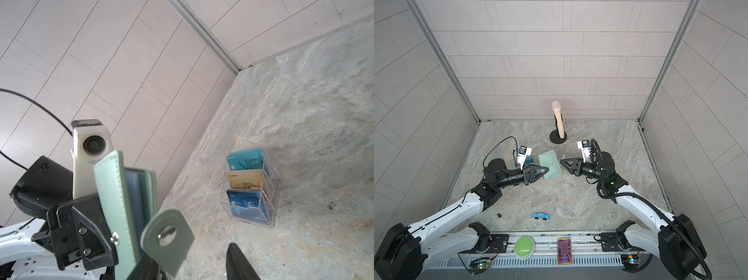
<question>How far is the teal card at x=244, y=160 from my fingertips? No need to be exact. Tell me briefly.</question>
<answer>The separation between the fingertips and the teal card at x=244, y=160 measures 30 cm.</answer>
